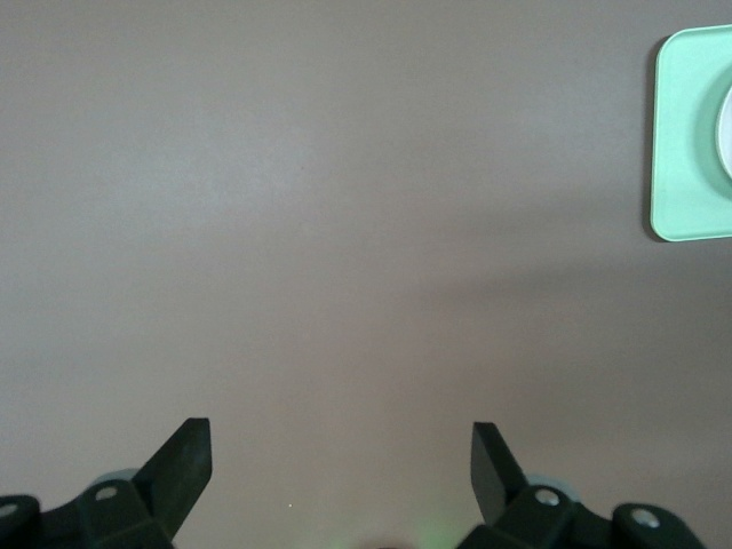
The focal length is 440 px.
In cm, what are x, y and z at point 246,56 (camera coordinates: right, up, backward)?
(-15.7, 28.4, -56.1)

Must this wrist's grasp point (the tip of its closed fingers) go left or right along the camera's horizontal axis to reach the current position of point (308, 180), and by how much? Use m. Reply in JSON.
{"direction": "left", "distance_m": 0.071}

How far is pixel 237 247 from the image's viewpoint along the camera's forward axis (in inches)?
23.84

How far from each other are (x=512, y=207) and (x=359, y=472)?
0.447m

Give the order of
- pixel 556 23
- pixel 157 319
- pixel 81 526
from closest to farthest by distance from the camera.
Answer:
pixel 81 526 < pixel 556 23 < pixel 157 319

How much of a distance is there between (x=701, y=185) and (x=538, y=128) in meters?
0.236

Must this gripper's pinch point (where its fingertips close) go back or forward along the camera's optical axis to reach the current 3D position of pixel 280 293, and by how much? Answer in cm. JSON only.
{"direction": "forward", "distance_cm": 45.3}

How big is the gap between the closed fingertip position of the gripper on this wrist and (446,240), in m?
0.469

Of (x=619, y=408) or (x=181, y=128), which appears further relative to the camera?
(x=619, y=408)

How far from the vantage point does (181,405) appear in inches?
25.48

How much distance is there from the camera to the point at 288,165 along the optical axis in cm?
58.6

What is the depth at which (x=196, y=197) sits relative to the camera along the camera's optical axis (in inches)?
23.35

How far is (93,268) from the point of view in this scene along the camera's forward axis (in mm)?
610

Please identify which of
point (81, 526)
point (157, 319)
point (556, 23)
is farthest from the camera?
point (157, 319)

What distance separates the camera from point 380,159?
58.5 centimetres

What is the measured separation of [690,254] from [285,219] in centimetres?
56.0

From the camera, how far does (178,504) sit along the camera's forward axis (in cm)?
12.8

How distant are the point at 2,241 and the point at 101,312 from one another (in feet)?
0.524

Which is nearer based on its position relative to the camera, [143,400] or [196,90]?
[196,90]

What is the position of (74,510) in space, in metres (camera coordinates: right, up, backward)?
(-0.069, -0.054, -0.103)

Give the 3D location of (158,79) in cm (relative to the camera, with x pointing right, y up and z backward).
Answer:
(-27.2, 25.7, -56.6)

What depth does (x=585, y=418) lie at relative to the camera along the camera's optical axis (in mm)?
650

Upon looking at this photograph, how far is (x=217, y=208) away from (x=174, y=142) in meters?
0.101

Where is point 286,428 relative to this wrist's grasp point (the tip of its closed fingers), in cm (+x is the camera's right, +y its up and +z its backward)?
(-11.2, -15.8, -48.9)

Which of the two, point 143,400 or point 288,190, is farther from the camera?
point 143,400

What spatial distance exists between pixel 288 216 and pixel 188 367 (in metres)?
0.264

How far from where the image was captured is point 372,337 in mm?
628
